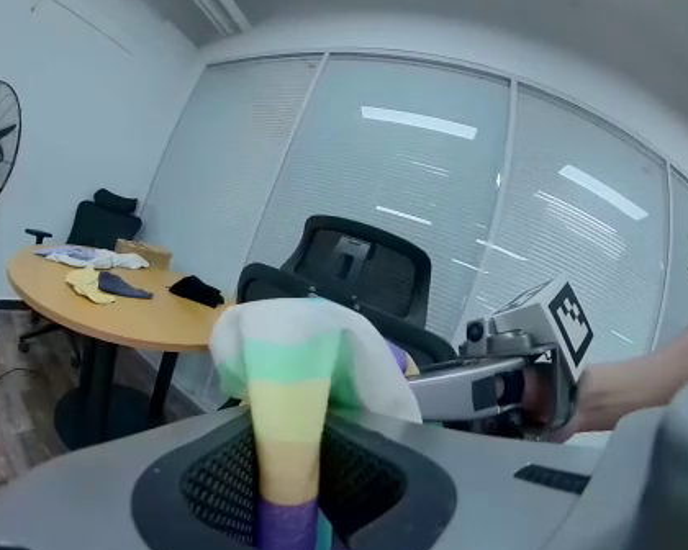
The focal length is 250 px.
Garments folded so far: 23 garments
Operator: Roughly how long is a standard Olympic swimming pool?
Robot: 50 metres
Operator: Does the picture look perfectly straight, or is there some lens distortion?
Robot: Noticeable wide-angle distortion
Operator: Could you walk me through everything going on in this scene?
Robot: A cloth with white, green, yellow and purple bands hangs in the foreground, near a hand-held gripper device carrying a black-and-white marker. Behind it are black mesh office chairs and a rounded wooden table with several small cloth items and a box on it. Large glass partitions with blinds run along the back of the room.
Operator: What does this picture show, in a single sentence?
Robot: It shows an office-like room where someone's arm reaches in with a gripper device beside a colourful banded cloth, with chairs and a table of fabric items behind.
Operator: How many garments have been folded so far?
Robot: 23 garments
Operator: How far off is the spot at pixel (113,146) from the round wooden table @ (107,306), in centimeters? Answer in JSON.
Robot: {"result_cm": 167.5}
